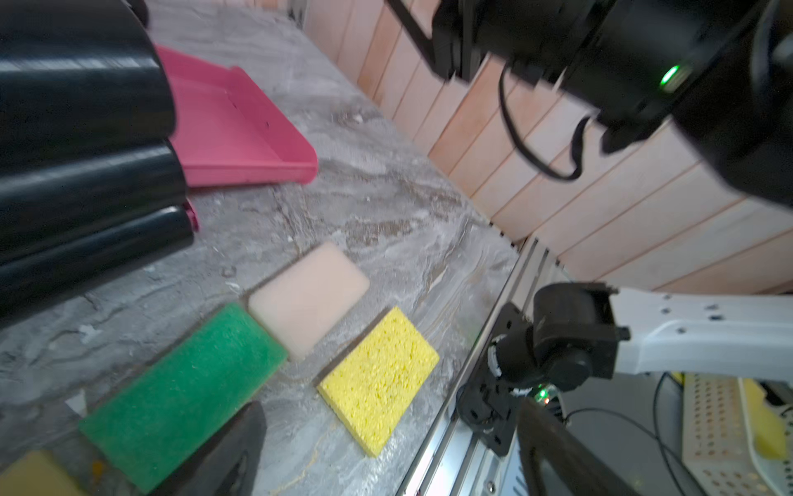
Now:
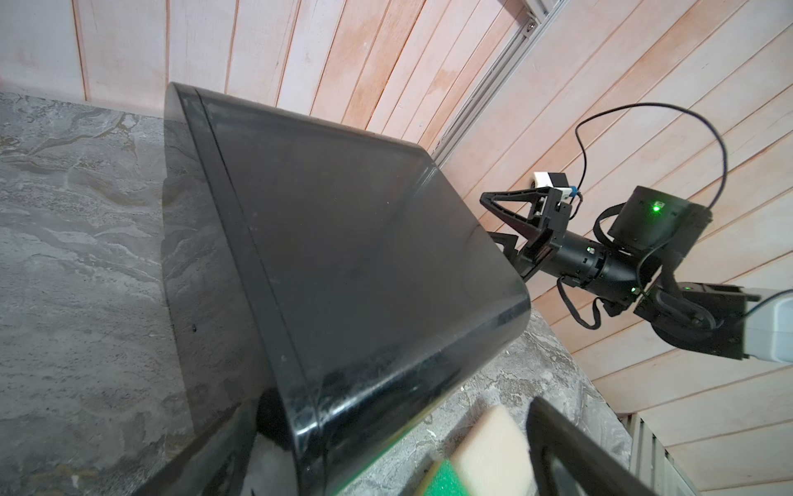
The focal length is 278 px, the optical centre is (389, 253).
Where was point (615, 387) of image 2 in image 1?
[511, 216]
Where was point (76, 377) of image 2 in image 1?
out of view
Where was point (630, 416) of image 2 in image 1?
[526, 238]
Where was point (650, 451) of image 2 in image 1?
[538, 263]
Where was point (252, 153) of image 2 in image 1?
out of view
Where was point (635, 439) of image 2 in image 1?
[522, 255]
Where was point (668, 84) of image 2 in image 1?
out of view
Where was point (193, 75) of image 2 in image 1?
out of view
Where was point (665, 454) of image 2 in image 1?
[556, 262]
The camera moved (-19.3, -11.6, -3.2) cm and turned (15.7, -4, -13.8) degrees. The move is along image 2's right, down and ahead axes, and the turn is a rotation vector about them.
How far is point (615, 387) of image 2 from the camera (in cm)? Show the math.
Match in image 1: (511, 216)
Lens distortion: small, but non-square pixels can throw off triangulation
Depth: about 59.7 cm
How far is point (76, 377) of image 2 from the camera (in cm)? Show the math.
Match in image 1: out of view, so can't triangulate
Depth: about 18.8 cm
